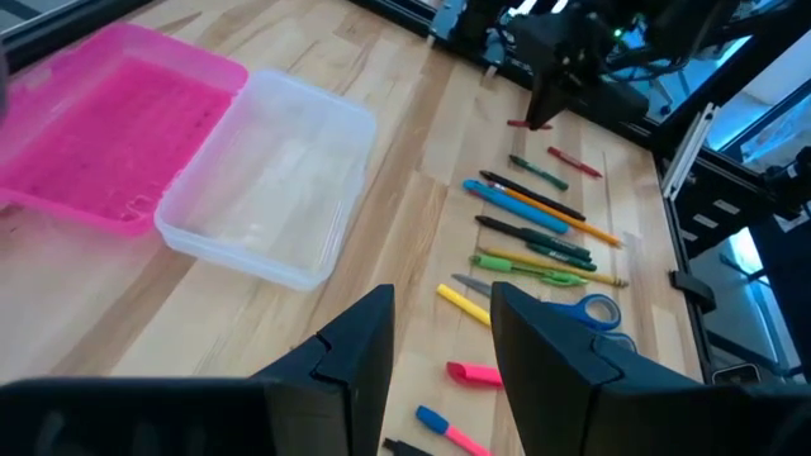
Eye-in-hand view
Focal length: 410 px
How much space is there between your fingertips and the blue-handled scissors seen at <612, 323> in m? Return JSON.
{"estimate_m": 0.371}
Operator check: the black pen seen at <491, 176> left or right of TCP? Return JSON.
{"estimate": "right"}
how far do the fingers have to go forward to get to the black pen seen at <491, 176>
Give it in m. Return JSON.
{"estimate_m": 0.390}
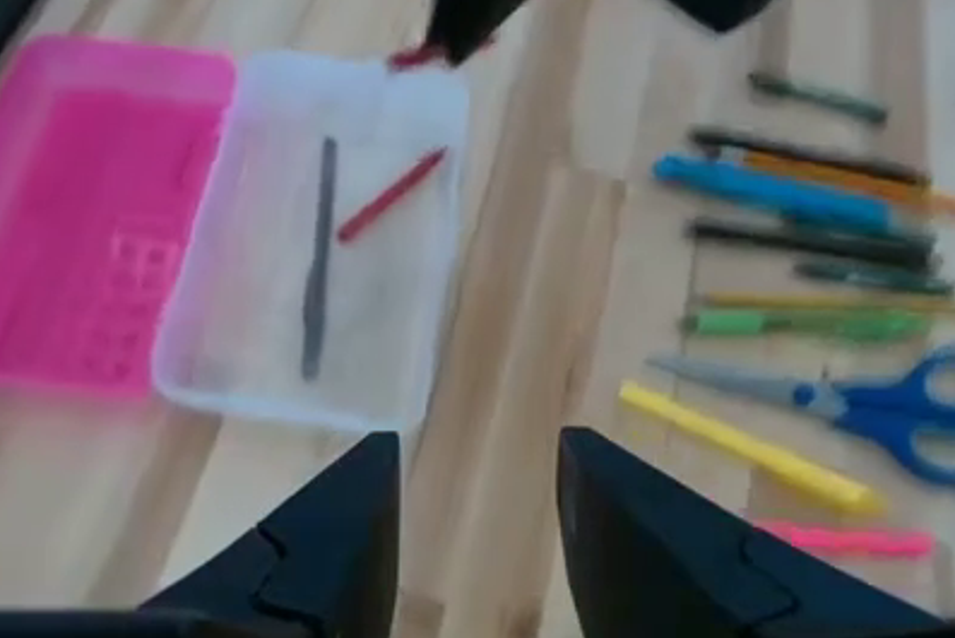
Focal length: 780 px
How much space is there between your fingertips and the grey pen seen at <313, 314> in m? Return JSON.
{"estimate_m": 0.316}
Operator check: the pink highlighter seen at <900, 542> left or right of TCP? Return JSON.
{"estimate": "right"}
how far do the fingers have to go forward to get to the pink highlighter seen at <900, 542>
Give it in m. Return JSON.
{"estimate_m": 0.217}
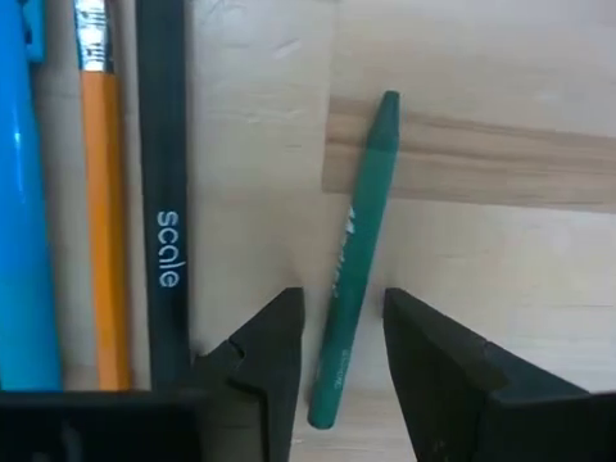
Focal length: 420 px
How much space is there between your fingertips and the teal pen seen at <374, 179> in m? Return JSON.
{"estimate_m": 0.034}
Operator check: the orange pencil seen at <100, 89> left or right of TCP? Return JSON.
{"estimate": "left"}
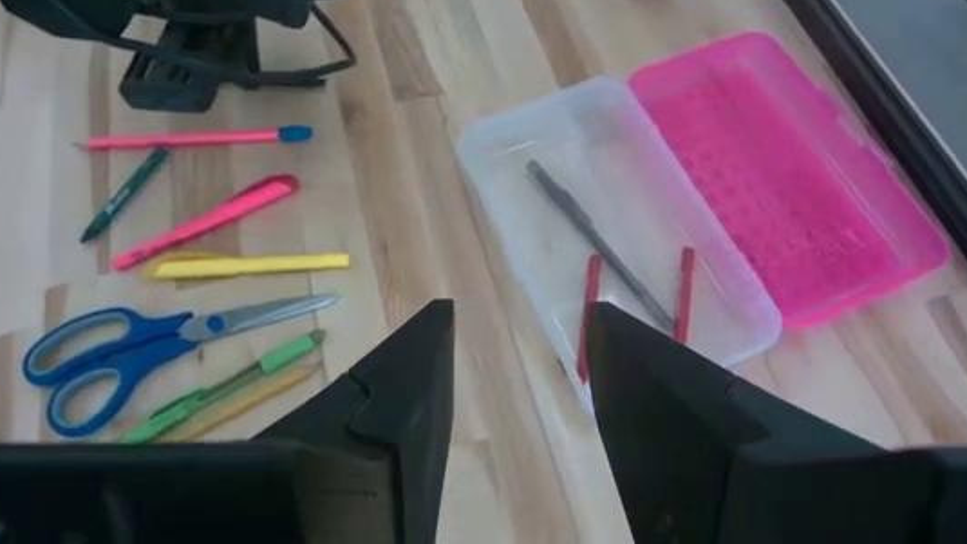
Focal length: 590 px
How much space is there between your fingertips and the green pen seen at <297, 347> in m? Return JSON.
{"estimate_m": 0.298}
Operator check: the red pen seen at <273, 188> left or right of TCP? Return JSON.
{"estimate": "left"}
